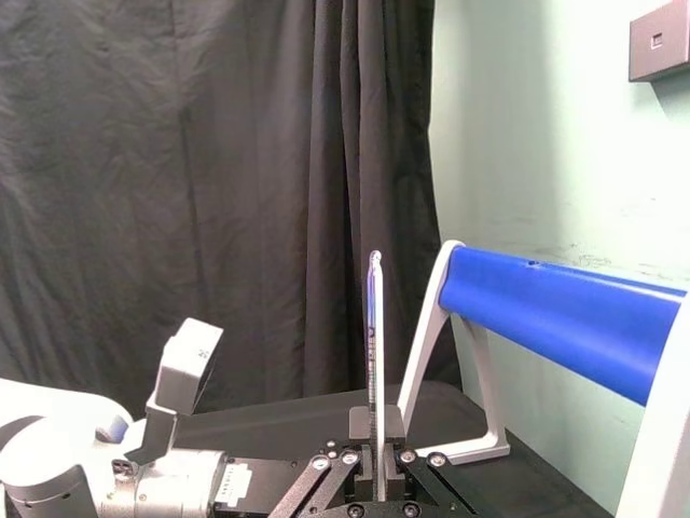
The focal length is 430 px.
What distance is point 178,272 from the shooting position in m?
1.187

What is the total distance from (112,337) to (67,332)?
135 millimetres

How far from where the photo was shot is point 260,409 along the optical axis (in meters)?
0.678

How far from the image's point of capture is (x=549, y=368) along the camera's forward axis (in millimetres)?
900

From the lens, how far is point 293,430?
0.610 metres

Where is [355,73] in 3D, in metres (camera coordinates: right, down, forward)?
(0.013, -0.415, 0.916)

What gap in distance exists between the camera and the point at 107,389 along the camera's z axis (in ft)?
4.034

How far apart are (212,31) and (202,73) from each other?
0.363ft

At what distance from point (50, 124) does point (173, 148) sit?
1.176 feet

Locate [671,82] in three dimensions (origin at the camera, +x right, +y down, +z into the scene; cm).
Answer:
(45.6, -26.0, 59.7)

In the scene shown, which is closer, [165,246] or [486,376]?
[486,376]

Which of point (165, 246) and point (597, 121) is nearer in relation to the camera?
point (597, 121)

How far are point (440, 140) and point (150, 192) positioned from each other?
843mm

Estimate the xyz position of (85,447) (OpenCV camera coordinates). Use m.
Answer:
(-0.191, 0.131, 0.305)

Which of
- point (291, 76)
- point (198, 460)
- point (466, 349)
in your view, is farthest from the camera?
point (466, 349)

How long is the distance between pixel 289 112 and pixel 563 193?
677mm

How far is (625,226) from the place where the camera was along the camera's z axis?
68.7 centimetres

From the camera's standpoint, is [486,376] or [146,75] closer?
[486,376]

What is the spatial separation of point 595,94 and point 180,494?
0.824 meters

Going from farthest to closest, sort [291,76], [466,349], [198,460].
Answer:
[466,349]
[291,76]
[198,460]

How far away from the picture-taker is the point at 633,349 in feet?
0.823

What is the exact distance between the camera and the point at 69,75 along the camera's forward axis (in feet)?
3.760

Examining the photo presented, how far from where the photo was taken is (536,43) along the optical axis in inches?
33.17
